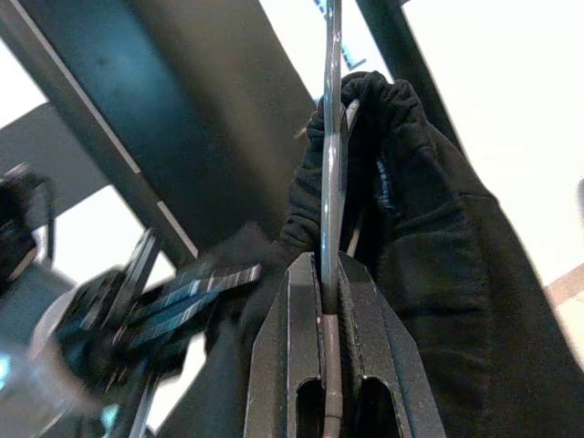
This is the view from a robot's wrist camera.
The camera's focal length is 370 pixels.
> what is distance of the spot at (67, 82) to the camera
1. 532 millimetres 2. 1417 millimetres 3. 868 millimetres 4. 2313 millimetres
3
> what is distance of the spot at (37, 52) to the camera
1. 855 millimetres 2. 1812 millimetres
1
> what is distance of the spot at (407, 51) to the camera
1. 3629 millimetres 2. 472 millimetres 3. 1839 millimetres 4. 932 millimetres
4
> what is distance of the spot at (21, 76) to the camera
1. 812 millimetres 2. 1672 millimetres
1
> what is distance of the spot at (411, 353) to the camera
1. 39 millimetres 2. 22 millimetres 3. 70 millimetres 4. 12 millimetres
3
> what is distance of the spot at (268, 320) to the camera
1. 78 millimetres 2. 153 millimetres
1
